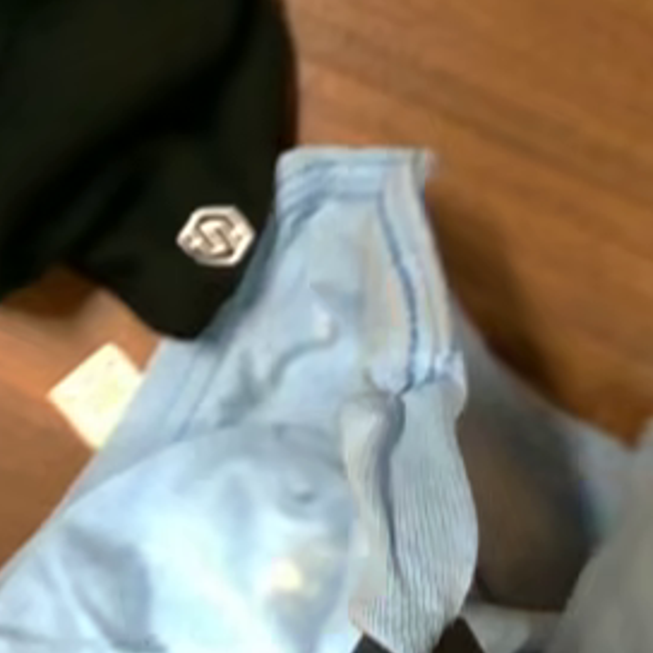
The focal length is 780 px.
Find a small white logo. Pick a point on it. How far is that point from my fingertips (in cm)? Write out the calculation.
Where the fingertips would meet: at (419, 652), depth: about 9.5 cm
Small white logo: at (214, 238), depth: about 22.2 cm
Forward = object depth - fingertip depth = 22.2 - 9.5 = 12.7 cm
Right of the fingertips: about -6.0 cm
Down from the fingertips: about -7.3 cm
Straight-line distance = sqrt(forward^2 + right^2 + down^2) = sqrt(12.7^2 + (-6.0)^2 + (-7.3)^2) = 15.8 cm
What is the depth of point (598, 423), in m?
0.26
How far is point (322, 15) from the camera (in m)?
0.23
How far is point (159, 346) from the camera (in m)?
0.24
